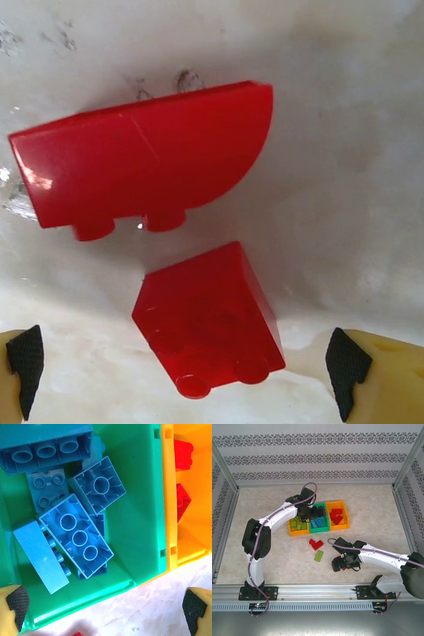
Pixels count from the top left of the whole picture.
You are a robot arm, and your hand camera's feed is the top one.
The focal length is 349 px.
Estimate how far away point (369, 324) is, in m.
0.105
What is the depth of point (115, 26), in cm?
8.2
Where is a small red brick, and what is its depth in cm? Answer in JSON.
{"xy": [207, 318], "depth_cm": 8.6}
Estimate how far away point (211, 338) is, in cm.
8.8
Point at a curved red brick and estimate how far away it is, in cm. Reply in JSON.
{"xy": [141, 177], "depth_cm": 6.2}
